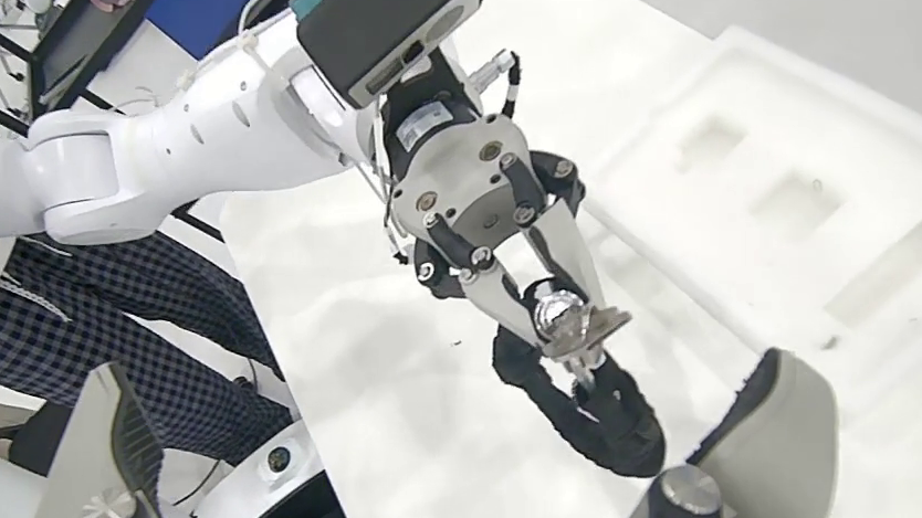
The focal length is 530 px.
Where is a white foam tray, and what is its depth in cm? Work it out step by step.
Position in the image: (840, 231)
Opposite edges: (733, 330), (900, 106)
Size in pixels = sqrt((900 - 733)**2 + (330 - 106)**2) = 279 px
Physical size ~ 21.4 cm
Depth = focal length * physical size / size in pixels = 530 * 21.4 / 279 = 40.7 cm
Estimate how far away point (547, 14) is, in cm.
62.6
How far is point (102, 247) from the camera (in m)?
0.914
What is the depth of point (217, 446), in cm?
112.2
